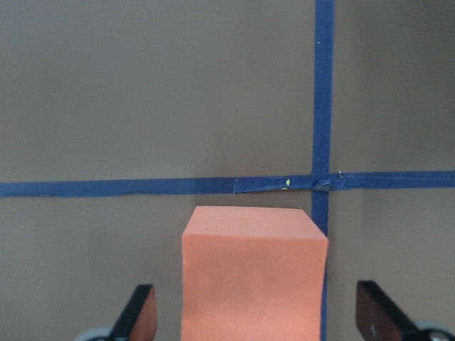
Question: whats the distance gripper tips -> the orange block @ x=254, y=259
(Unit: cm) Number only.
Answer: 3.0

